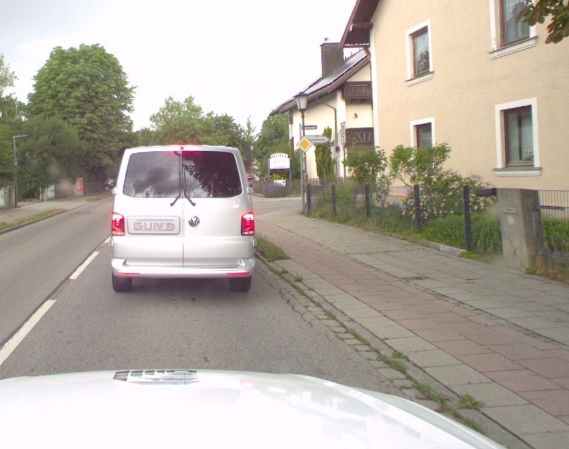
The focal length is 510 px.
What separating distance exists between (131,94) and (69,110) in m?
6.60

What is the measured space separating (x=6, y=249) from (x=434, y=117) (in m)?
12.3

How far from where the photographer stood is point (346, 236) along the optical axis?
12326 mm

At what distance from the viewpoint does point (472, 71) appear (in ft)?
47.4

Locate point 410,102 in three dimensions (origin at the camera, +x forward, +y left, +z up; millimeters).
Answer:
(17199, -3631, 3801)

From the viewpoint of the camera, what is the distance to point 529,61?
12741 mm

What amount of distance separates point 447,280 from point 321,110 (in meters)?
33.4

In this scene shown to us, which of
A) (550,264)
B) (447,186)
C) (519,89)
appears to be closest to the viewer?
(550,264)

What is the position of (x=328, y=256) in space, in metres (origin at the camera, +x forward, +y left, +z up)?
(9.80, -0.64, -0.54)

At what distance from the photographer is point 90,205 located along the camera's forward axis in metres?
28.3

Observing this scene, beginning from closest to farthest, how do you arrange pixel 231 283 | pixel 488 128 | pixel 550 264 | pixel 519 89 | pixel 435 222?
pixel 231 283 < pixel 550 264 < pixel 435 222 < pixel 519 89 < pixel 488 128

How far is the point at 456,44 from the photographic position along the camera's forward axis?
15.0 m

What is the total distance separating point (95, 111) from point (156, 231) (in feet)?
139

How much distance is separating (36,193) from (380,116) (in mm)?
23190

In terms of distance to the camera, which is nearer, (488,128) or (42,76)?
(488,128)

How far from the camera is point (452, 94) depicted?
15.3 metres

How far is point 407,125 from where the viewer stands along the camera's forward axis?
1754 cm

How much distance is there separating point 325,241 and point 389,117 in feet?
27.3

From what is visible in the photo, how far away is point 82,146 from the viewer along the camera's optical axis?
133ft

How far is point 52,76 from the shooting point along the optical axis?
42.4 meters

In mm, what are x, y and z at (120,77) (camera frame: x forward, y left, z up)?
(47278, 16209, 14390)

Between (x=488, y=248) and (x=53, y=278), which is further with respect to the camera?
(x=488, y=248)

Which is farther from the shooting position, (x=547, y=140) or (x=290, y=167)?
(x=290, y=167)
